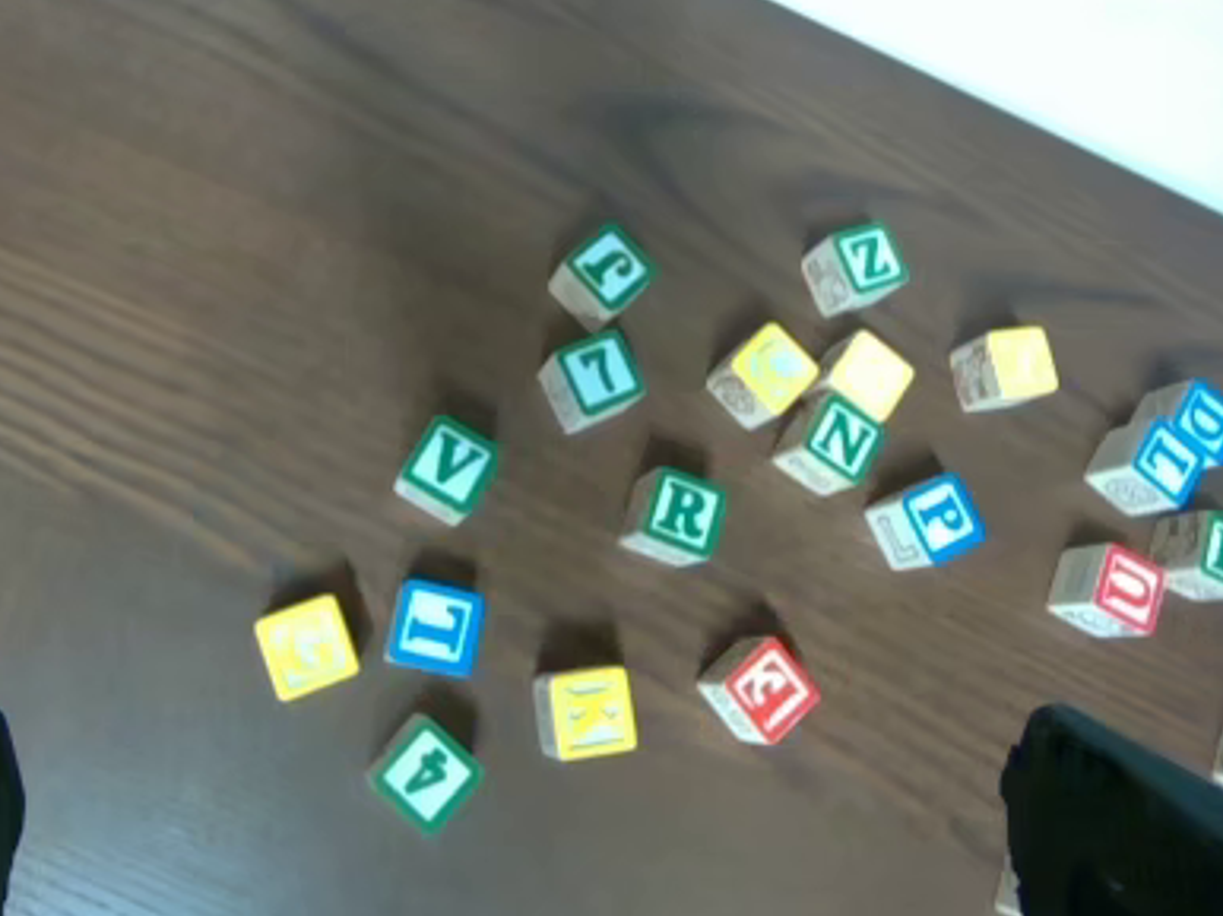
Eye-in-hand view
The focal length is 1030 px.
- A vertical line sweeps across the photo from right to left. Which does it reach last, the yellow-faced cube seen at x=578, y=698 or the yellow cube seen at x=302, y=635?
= the yellow cube
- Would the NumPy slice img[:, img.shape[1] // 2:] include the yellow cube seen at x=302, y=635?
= no
